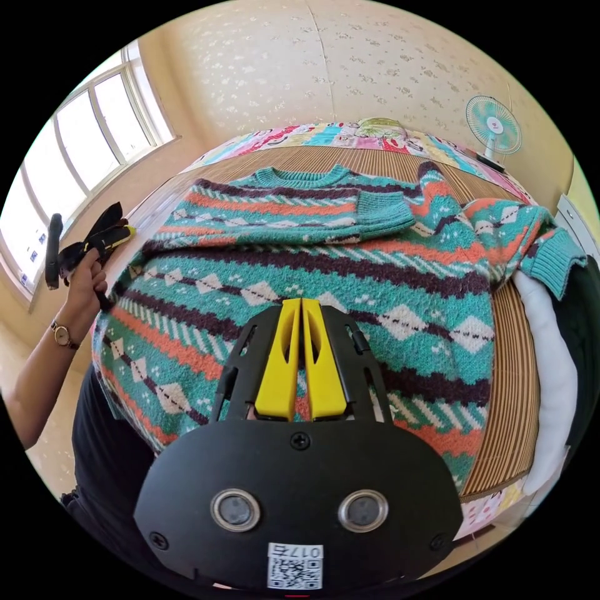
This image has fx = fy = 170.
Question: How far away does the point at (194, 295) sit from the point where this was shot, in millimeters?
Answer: Around 191 mm

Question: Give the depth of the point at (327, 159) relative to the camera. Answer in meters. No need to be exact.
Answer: Around 0.41 m

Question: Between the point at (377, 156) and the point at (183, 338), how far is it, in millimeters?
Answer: Around 656 mm

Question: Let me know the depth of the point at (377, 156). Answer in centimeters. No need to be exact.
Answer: Around 39 cm

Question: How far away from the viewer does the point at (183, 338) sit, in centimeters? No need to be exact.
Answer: Around 16 cm

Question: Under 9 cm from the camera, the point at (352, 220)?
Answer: No

